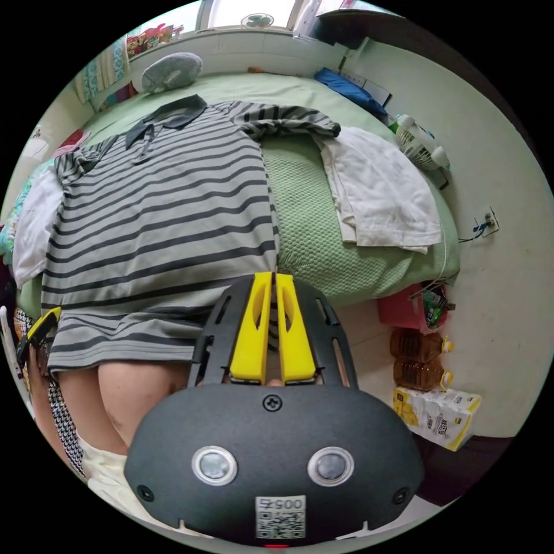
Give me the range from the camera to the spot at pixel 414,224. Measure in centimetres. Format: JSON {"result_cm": 25.0}
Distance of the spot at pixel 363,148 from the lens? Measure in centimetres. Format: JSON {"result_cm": 24.8}
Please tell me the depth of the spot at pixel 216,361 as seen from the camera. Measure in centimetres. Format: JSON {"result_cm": 6.2}
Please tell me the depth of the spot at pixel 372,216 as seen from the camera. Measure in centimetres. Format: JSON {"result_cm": 23.3}
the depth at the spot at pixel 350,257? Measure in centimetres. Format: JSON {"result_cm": 24.4}
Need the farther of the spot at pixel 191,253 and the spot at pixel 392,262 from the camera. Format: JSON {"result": "spot at pixel 392,262"}
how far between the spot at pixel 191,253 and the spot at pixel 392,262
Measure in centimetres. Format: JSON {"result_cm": 33.7}
